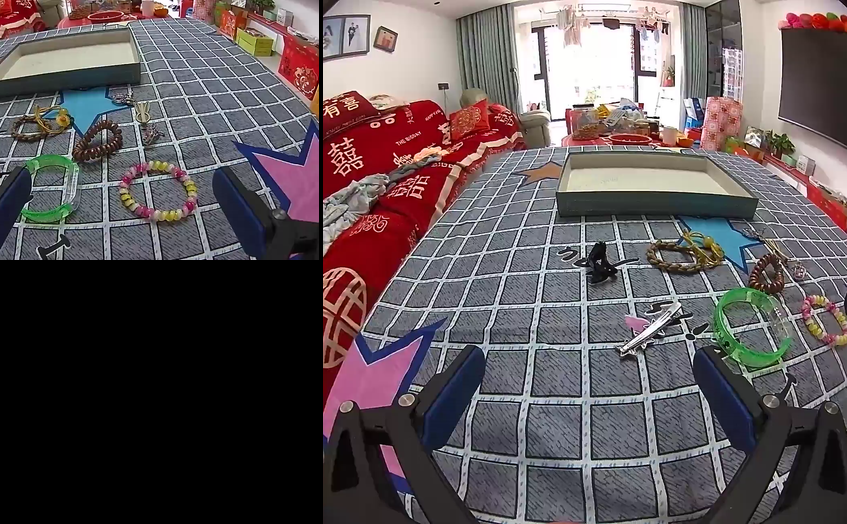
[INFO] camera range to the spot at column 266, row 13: 1.91 metres
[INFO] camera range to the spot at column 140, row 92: 0.32 metres
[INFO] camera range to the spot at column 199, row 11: 2.42 metres
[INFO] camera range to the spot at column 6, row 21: 1.35 metres
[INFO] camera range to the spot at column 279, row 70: 1.59 metres
